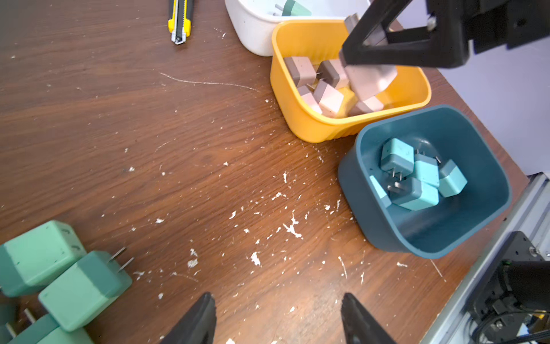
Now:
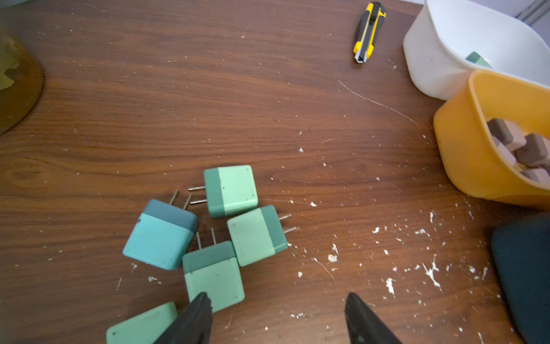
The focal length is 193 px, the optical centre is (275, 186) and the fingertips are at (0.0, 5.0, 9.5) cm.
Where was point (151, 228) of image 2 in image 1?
out of view
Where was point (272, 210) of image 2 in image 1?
[93, 257]
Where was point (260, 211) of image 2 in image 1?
[76, 265]
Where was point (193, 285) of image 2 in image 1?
out of view
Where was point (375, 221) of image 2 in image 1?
[230, 207]
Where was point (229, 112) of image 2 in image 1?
[22, 162]
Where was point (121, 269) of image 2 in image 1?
out of view
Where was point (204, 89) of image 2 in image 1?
out of view
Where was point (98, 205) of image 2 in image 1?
out of view
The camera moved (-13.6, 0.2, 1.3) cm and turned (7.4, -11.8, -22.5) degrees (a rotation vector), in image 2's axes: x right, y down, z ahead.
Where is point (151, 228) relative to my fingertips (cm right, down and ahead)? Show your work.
In image 1: out of view, so can't triangulate
Depth by eye: about 15.8 cm
Right of the camera: about -10.1 cm
Down from the camera: about 3.2 cm
From the fingertips = (right, down, depth) - fingertips = (-10.1, 3.2, 15.8) - (0.0, 5.0, 9.5) = (-10.1, -1.8, 6.3) cm
Between the fingers? no
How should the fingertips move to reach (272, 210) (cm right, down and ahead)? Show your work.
In image 1: (93, 257)
Lens distortion: small
Without the rotation = (93, 257) rotated by (-7.4, 11.8, 22.5) degrees = (137, 212)
Disparity in x = 137 - 272 = -135 px
Pixels from centre = 137 - 275 = -138 px
Depth = (focal length * move right - pixels from centre * move ahead) / disparity = (193 * (-13.6) - (-138) * 1.3) / (-135) = (-2624.8 - (-179.4)) / (-135) = -2445.4 / (-135) = 18.1 cm
Right of the camera: about -0.2 cm
Down from the camera: about 2.1 cm
From the fingertips = (right, down, depth) - fingertips = (-0.2, 2.1, 18.1) - (0.0, 5.0, 9.5) = (-0.2, -2.9, 8.6) cm
Between the fingers? no
